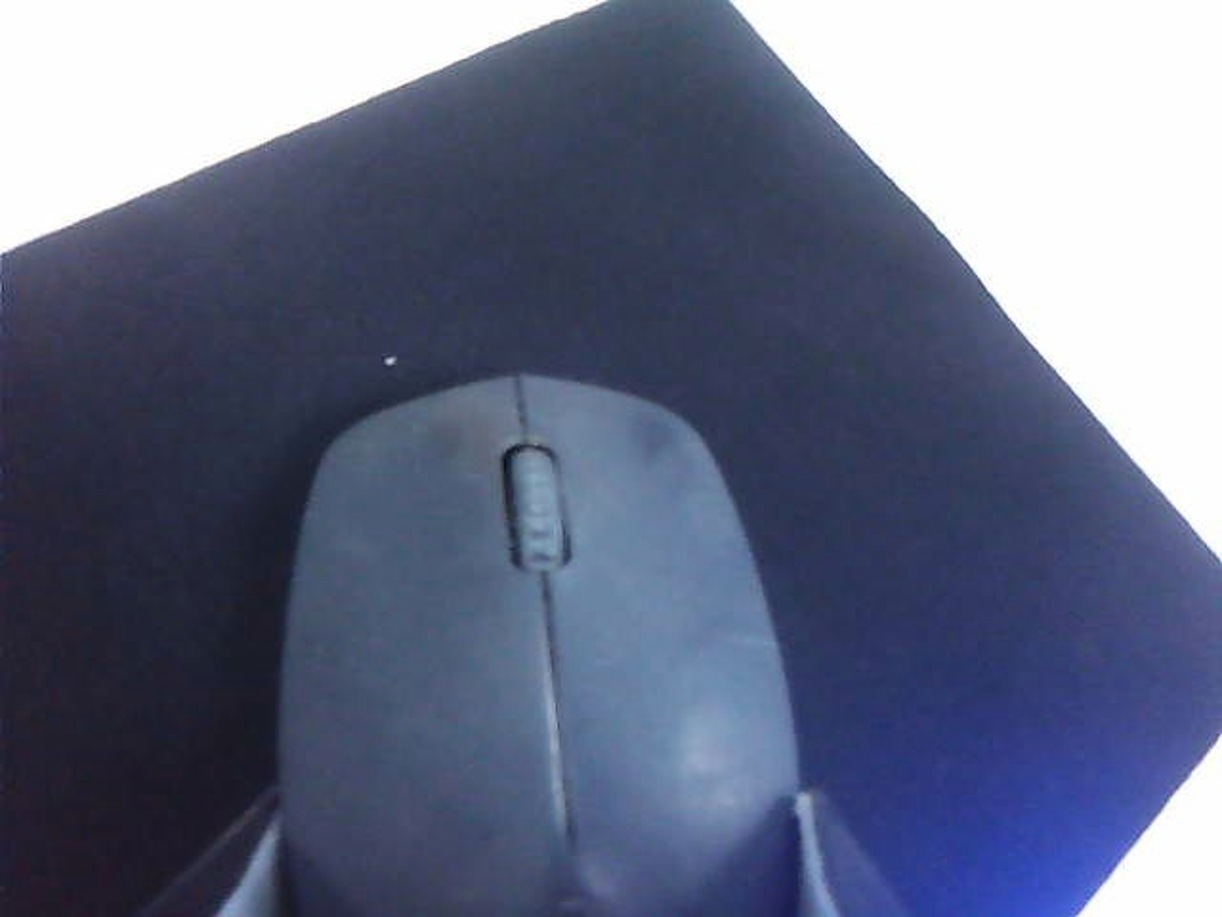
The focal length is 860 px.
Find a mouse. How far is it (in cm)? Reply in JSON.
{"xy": [537, 721], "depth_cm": 8.9}
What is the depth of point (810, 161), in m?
0.166
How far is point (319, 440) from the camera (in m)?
0.126
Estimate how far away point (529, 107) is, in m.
0.154
